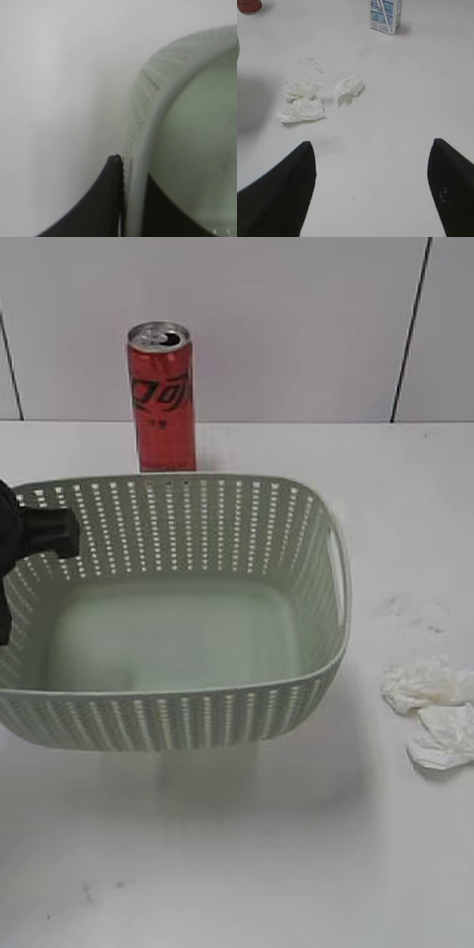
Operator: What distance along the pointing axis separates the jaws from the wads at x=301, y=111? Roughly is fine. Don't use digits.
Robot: Twenty-four centimetres.
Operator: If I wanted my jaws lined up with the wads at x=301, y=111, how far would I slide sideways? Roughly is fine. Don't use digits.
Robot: Left eleven centimetres.
